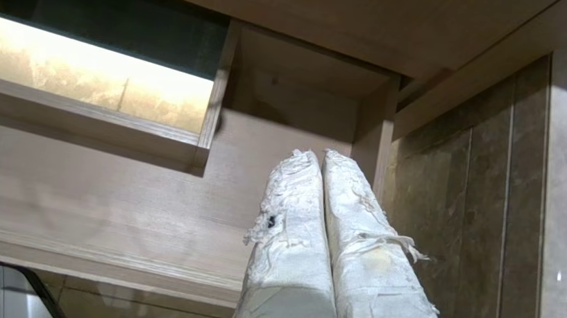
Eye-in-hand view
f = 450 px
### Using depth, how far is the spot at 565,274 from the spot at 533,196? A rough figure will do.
around 7cm

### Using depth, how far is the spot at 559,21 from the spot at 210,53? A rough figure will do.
around 55cm

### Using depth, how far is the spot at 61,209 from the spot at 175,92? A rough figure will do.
around 26cm

